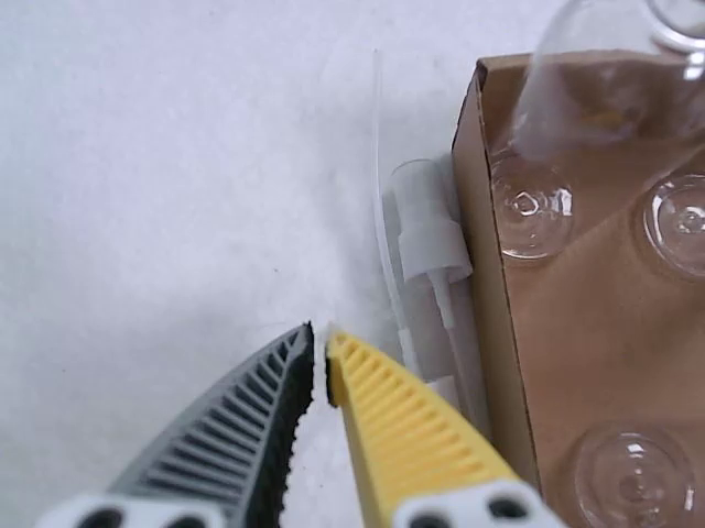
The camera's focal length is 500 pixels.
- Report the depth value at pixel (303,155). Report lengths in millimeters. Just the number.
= 194
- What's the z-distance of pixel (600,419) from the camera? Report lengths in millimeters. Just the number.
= 162
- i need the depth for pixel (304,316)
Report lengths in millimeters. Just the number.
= 176
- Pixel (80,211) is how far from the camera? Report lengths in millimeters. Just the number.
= 189
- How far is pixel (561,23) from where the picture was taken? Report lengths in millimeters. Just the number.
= 209
